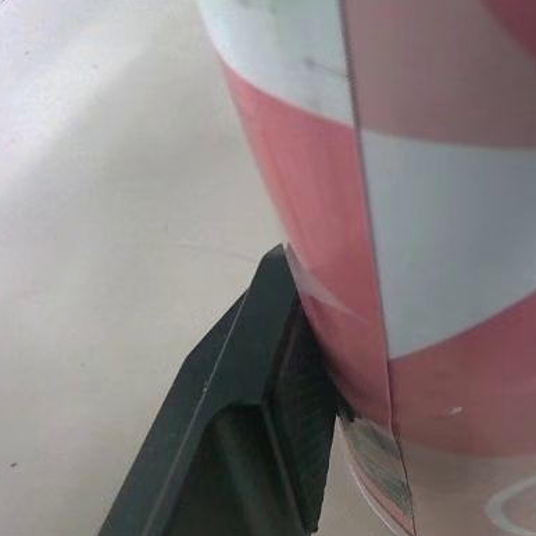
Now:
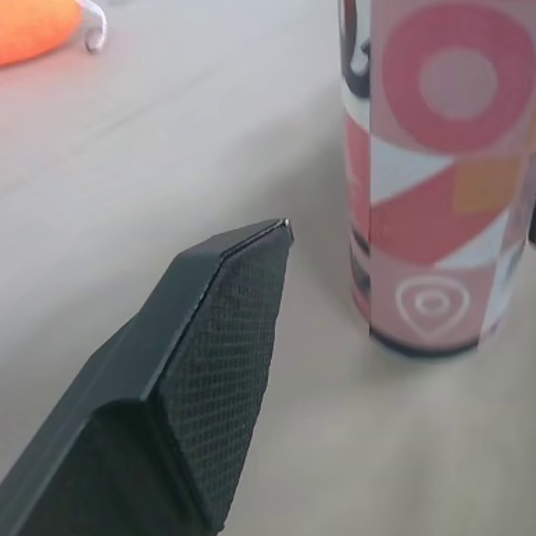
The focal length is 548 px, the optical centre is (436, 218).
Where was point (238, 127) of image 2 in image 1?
out of view
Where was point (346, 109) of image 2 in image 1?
moved
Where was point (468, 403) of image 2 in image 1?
out of view
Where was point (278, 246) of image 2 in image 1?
on the gripper
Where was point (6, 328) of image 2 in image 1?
out of view
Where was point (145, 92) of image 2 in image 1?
out of view
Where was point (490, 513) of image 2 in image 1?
out of view
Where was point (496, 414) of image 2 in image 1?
out of view
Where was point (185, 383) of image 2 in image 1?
on the gripper
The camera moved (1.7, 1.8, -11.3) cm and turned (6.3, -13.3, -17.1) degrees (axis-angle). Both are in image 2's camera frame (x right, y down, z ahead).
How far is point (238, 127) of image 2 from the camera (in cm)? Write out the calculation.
Same point in image 1: out of view, so can't triangulate
Depth by eye ≈ 29.1 cm
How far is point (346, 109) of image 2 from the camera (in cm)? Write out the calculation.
Same point in image 1: it moved, so can't triangulate
Depth by eye ≈ 14.7 cm
